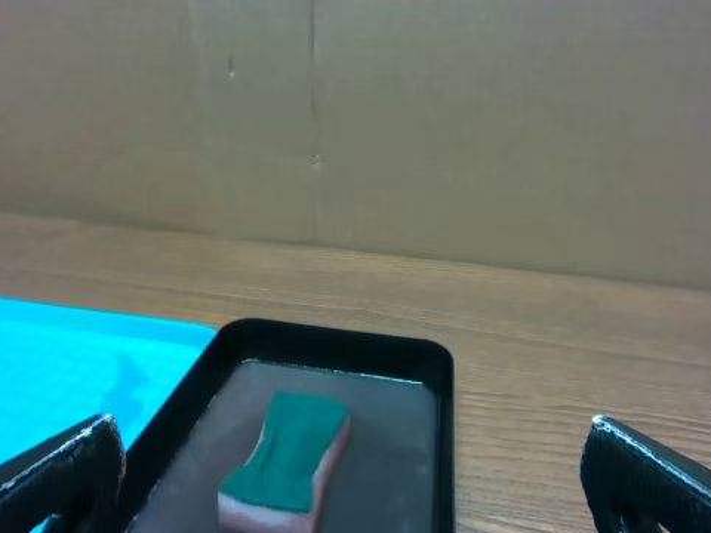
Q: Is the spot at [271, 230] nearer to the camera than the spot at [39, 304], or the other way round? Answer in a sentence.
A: Pretty sure it's the spot at [39, 304].
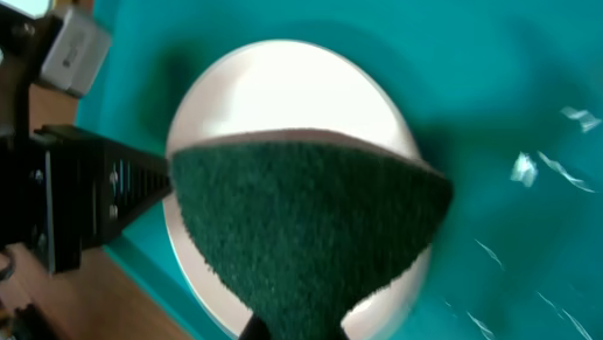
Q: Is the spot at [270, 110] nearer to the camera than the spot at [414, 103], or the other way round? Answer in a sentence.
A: Pretty sure it's the spot at [414, 103].
